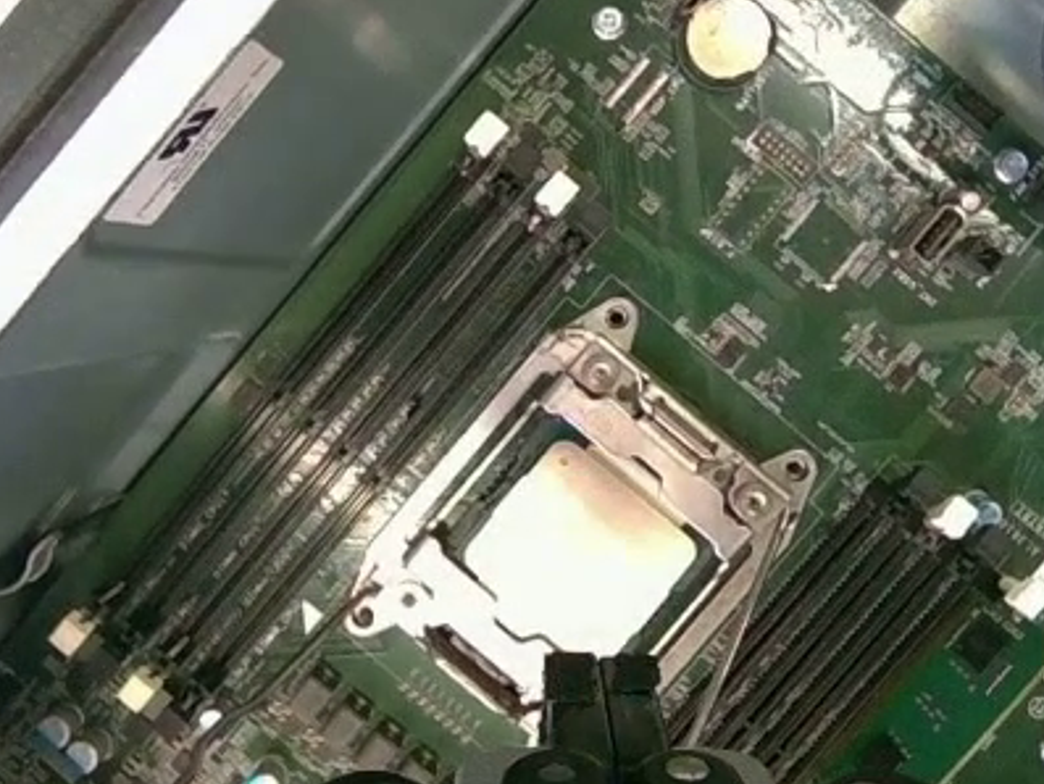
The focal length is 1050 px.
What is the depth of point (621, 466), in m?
0.24
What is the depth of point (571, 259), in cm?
24.1
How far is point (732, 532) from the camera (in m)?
0.24
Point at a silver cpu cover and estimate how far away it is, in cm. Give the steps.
Location: (585, 522)
Edge pixels: (466, 679), (690, 411)
Apparent span = sqrt((690 - 466)^2 + (679 - 411)^2) = 349 px
Real span ≈ 8.2 cm
Distance from the camera = focal length * real span / apparent span = 1050 * 8.2 / 349 = 24.7 cm
